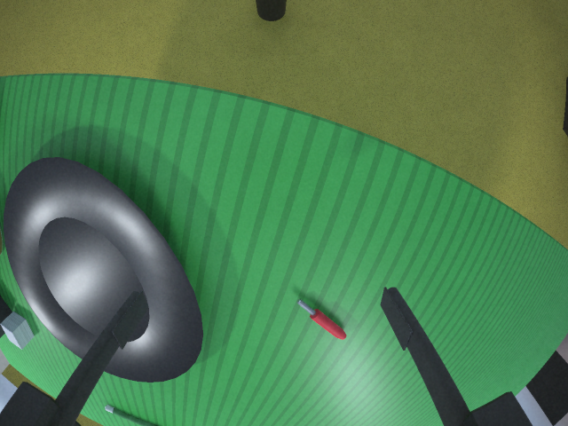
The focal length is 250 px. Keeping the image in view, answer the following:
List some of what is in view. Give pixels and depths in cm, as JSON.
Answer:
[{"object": "plug", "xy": [323, 320], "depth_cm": 16.8}, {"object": "pen", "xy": [128, 416], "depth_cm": 23.8}, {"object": "block", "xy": [19, 328], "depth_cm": 16.8}, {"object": "plate", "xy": [97, 267], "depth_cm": 15.4}]

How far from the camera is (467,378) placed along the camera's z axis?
242mm

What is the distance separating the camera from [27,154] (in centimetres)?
12.4

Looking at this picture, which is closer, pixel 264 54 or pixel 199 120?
pixel 199 120

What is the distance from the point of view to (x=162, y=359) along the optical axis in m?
0.175

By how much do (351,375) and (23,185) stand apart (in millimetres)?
344

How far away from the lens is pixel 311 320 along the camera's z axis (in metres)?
0.178

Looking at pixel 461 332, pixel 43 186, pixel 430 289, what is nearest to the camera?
pixel 43 186

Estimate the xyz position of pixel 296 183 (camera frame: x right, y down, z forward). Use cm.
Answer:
(0.8, -1.7, 14.4)

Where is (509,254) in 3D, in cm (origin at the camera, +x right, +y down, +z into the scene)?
(22.5, 4.0, 17.2)

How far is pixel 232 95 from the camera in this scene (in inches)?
5.00

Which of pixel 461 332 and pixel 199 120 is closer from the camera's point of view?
pixel 199 120

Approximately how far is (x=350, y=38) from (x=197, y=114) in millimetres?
760

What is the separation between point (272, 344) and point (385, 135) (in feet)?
2.452

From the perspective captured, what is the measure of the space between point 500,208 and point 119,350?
0.374 meters

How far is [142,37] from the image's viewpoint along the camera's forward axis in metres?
0.596

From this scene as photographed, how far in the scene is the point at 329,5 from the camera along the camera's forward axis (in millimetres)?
598

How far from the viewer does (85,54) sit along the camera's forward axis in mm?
583
